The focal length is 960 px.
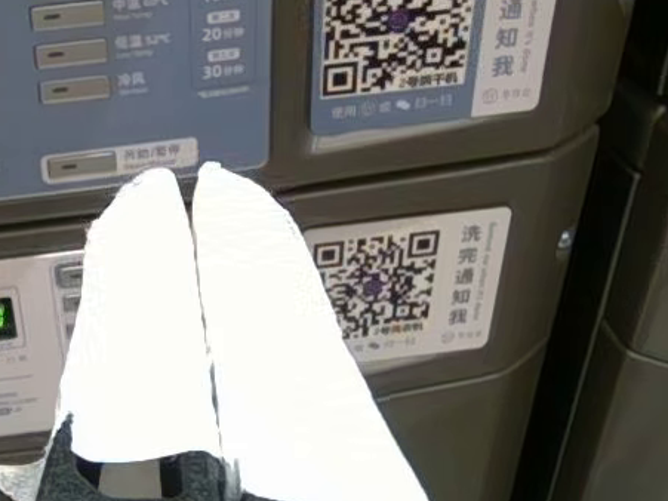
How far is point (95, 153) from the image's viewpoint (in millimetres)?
385

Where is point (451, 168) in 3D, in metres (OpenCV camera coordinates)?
(0.049, -0.037, 0.457)

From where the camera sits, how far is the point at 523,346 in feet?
1.788

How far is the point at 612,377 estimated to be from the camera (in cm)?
58.7

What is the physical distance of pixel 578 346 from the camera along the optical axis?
606 millimetres

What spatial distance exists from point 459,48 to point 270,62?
81mm

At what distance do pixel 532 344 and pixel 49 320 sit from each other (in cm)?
25.8

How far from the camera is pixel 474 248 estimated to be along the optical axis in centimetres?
48.7

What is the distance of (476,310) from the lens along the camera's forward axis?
51.3cm

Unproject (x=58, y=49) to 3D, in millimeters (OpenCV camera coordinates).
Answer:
(-103, -76, 355)

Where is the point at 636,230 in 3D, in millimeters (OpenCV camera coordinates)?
(149, -10, 545)

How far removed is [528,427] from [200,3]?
0.403m

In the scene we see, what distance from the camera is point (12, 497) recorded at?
0.494m

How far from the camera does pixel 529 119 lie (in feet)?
1.478

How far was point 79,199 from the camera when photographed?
1.293ft
